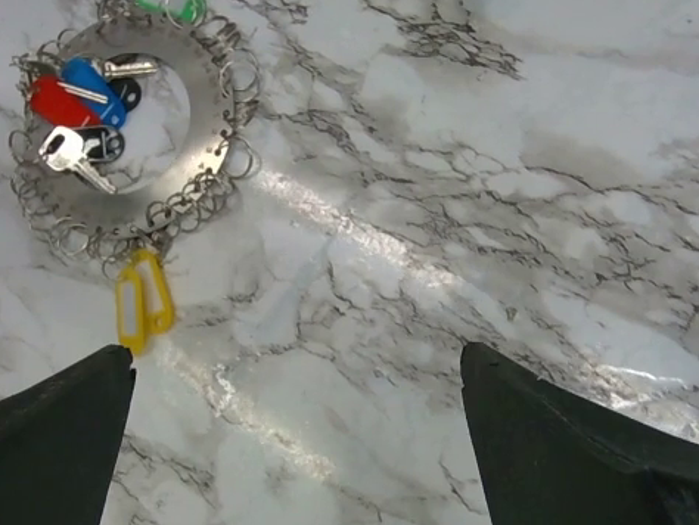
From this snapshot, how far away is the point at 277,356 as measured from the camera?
301 mm

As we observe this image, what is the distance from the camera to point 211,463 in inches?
11.78

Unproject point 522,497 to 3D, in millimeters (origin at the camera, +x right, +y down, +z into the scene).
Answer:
(32, 43, 106)

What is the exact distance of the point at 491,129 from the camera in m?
0.295

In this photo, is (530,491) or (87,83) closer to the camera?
(530,491)

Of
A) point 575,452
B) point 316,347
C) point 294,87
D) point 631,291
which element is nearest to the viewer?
point 575,452

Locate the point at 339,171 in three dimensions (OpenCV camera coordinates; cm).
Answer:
(-0.5, -4.8, 30.9)

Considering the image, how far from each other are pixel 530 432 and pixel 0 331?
0.344 m

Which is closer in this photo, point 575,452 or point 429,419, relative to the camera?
point 575,452

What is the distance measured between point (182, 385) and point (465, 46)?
234mm

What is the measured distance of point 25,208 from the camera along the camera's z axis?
352 mm

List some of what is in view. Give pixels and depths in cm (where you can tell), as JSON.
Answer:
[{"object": "yellow tags", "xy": [143, 301], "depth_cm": 31.8}, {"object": "ring", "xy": [211, 86]}]

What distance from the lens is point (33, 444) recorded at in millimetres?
94

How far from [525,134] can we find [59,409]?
0.822 feet

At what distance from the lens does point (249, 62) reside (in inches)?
13.06

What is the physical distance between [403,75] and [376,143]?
39 mm

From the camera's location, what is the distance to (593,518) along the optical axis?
0.260 ft

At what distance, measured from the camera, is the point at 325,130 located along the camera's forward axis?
31.5 centimetres
